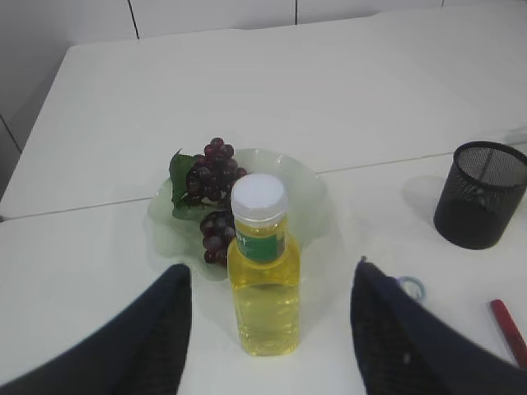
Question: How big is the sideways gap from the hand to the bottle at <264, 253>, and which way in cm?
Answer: 0.3 centimeters to the left

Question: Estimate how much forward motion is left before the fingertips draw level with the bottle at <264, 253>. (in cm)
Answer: 16.6 centimeters

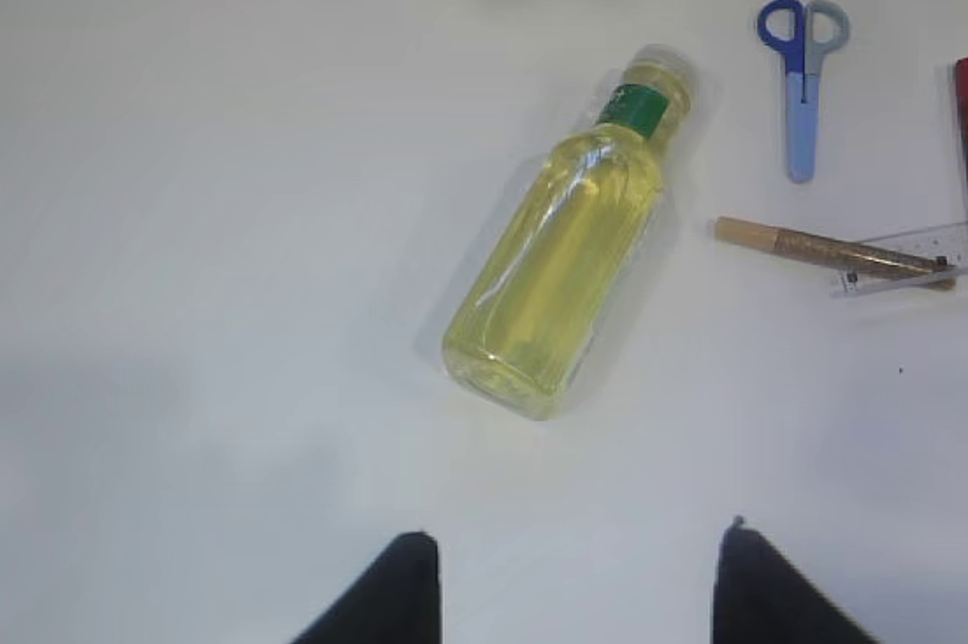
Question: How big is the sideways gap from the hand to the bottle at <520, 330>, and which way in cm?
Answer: 2.3 centimeters to the left

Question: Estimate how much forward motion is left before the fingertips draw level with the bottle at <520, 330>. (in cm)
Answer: 26.6 centimeters

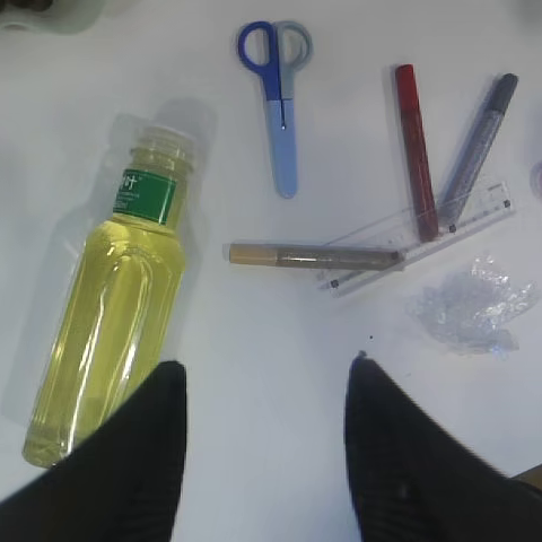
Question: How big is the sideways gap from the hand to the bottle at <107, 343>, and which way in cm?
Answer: 8.7 centimeters to the left

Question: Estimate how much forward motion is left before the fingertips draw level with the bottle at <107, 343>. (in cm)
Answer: 16.8 centimeters

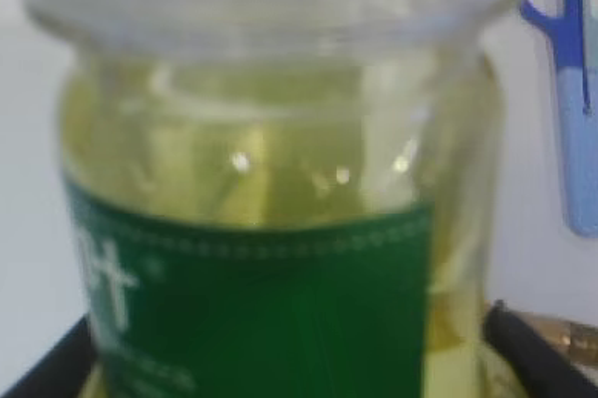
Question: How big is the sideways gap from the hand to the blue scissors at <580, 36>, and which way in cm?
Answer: 11.9 centimeters to the right

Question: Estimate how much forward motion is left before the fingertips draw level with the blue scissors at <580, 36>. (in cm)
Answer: 21.7 centimeters

